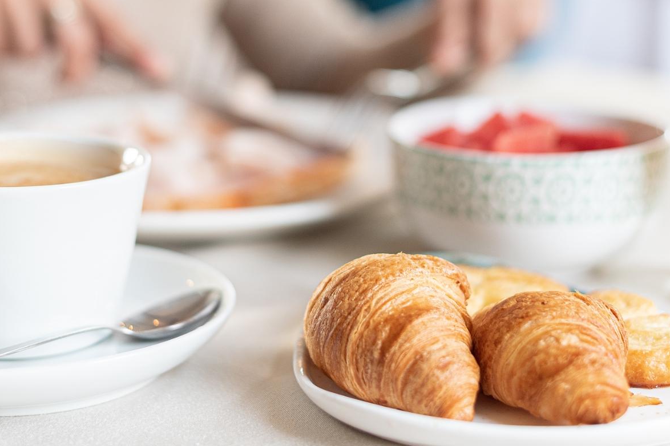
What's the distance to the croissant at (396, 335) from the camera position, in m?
The camera is 0.436 metres from the croissant at (396, 335).
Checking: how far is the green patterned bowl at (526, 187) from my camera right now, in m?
0.589 metres.
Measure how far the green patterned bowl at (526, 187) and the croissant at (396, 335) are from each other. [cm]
Roughly 17.6 centimetres.
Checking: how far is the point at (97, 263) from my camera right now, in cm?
48.6 centimetres, roughly.
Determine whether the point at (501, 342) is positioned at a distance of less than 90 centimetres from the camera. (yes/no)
yes
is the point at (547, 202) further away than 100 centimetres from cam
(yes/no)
no
